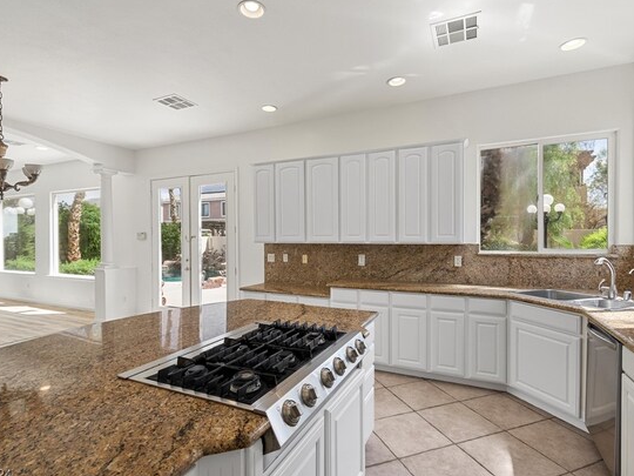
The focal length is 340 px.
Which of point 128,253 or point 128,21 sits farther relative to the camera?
point 128,253

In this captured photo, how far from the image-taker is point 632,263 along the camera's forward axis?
2994 millimetres

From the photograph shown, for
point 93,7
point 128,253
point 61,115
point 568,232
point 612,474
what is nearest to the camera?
point 612,474

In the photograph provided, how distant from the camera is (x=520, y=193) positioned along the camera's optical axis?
355 centimetres

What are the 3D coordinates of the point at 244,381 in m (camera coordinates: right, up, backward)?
(-0.23, -0.46, -1.10)

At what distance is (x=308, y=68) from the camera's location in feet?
10.4

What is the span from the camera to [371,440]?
2389mm

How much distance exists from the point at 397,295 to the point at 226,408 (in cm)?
258

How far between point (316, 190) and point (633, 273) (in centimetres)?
307

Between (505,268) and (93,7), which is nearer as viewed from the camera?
(93,7)

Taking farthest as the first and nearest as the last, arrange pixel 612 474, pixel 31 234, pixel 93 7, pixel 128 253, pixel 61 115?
pixel 31 234 > pixel 128 253 > pixel 61 115 > pixel 93 7 > pixel 612 474

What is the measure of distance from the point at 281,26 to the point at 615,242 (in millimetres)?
3434

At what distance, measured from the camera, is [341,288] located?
11.9 feet

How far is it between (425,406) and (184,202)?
4481mm

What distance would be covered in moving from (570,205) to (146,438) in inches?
154

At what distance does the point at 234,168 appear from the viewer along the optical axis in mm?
5102

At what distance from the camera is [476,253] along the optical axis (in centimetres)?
363

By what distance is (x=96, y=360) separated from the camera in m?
1.38

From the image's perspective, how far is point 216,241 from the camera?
5.28 metres

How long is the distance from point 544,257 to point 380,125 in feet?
7.43

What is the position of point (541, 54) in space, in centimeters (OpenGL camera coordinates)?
(193, 157, -291)

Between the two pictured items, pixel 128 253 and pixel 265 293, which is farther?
pixel 128 253

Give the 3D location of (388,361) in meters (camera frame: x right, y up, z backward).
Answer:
(0.72, -1.24, -3.43)
